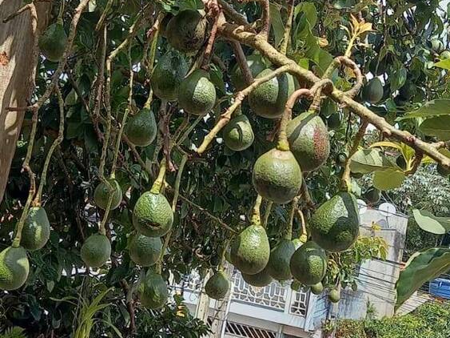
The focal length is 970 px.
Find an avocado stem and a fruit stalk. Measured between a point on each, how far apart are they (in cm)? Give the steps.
Avocado stem: at (160, 178), depth ≈ 176.3 cm
Fruit stalk: at (288, 117), depth ≈ 161.9 cm
Gap in the image plane ≈ 25.2 cm
Depth gap = 176.3 - 161.9 = 14.4 cm
Straight-line distance = sqrt(gap in the image plane^2 + depth gap^2) = sqrt(25.2^2 + 14.4^2) = 29.0 cm
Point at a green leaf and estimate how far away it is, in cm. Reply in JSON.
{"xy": [424, 270], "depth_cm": 166.3}
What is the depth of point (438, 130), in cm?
180.5
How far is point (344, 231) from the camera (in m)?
1.709
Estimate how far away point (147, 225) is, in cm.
176.5
